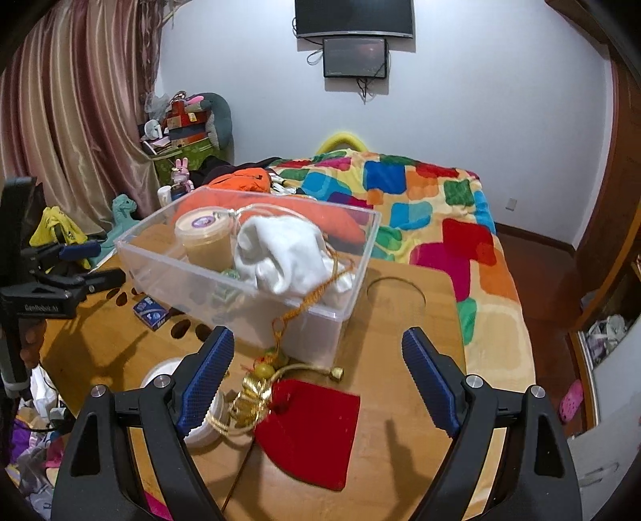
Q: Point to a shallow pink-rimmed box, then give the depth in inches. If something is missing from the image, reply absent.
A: absent
Q: Quick check: how far is the spot at [252, 273] from the spot at [493, 289]?
A: ~18.5 inches
Q: Point to a white round lid, then give the depth in inches. If something is missing from the image, reply absent.
A: [203, 436], 4.7 inches
Q: The spot at [290, 296] and the spot at [300, 117]: which one is nearer to the camera?
A: the spot at [290, 296]
Q: At what distance from the camera does the wooden table @ [405, 321] appear? If something is missing from the image, reply absent.
A: ~9.3 inches
Q: Can you see the colourful blanket? Answer yes or no.
A: yes
Q: Can the camera see the red pouch right now? Answer yes or no.
A: yes
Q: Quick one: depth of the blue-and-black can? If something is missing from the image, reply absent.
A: absent
